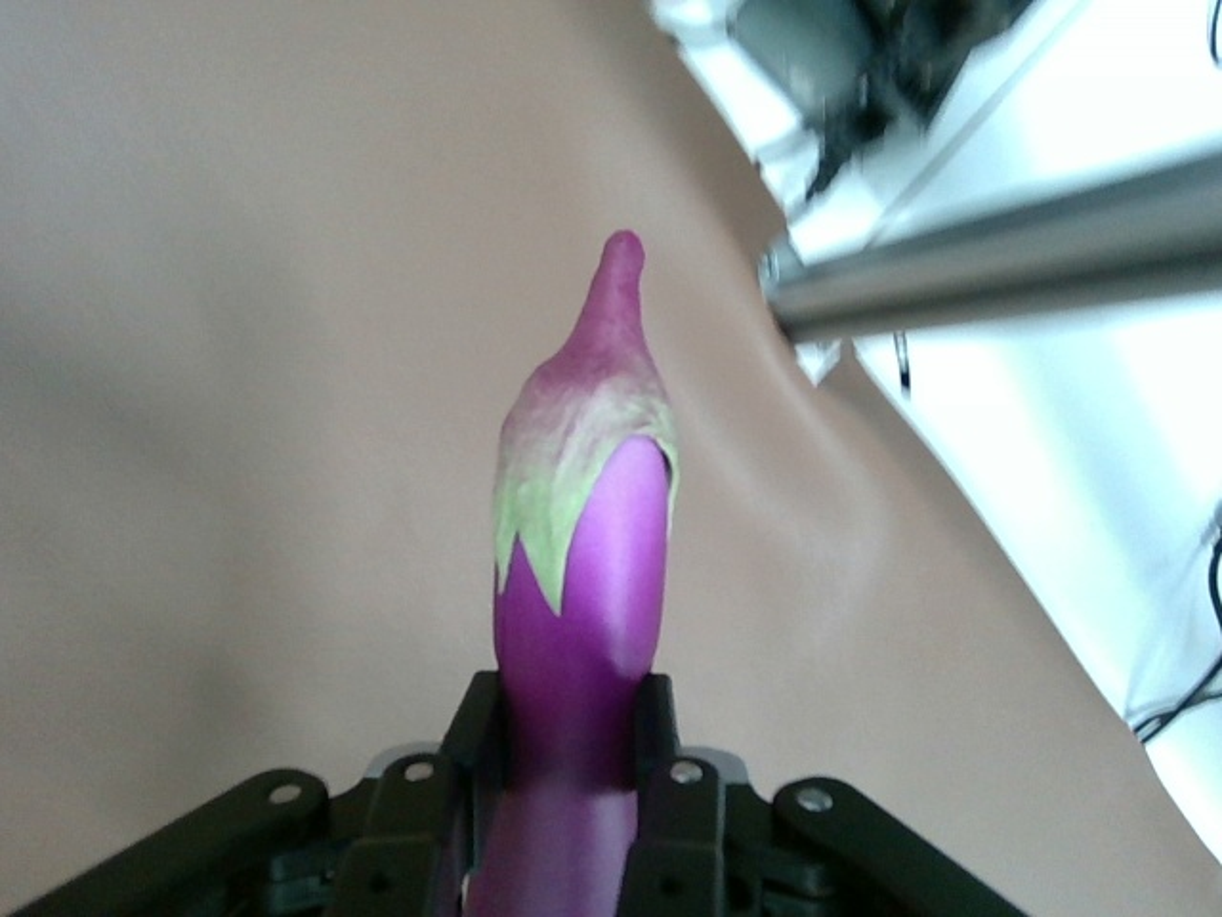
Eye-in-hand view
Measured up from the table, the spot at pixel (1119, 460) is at 3.2 centimeters.
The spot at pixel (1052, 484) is 2.9 centimeters above the table.
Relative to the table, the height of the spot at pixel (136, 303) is 0.0 centimeters.
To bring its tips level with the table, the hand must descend 19.0 centimeters.
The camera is 34.1 centimeters above the table.
